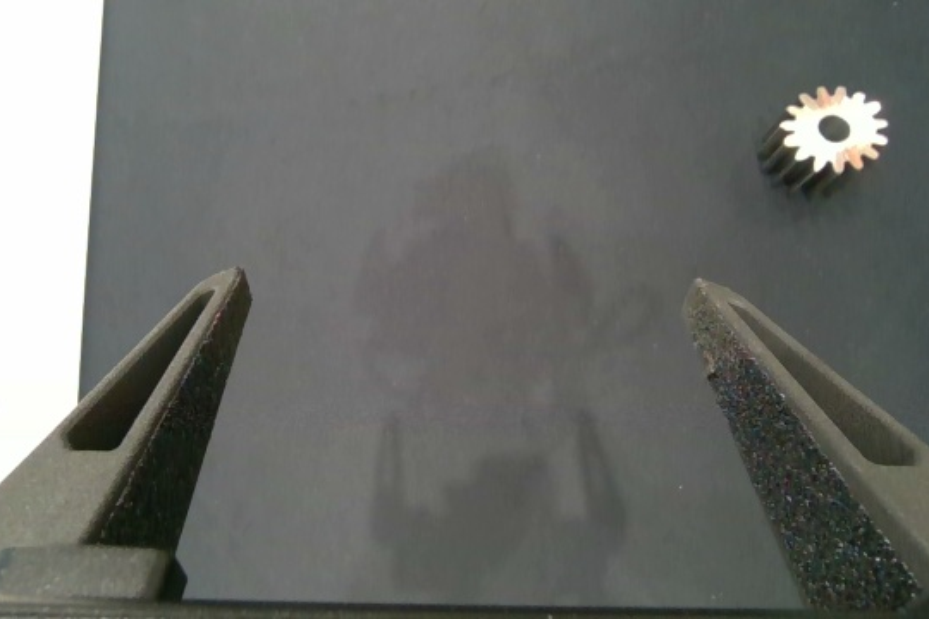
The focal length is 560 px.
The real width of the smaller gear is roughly 1.9 in.
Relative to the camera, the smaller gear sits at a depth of 11.8 in.
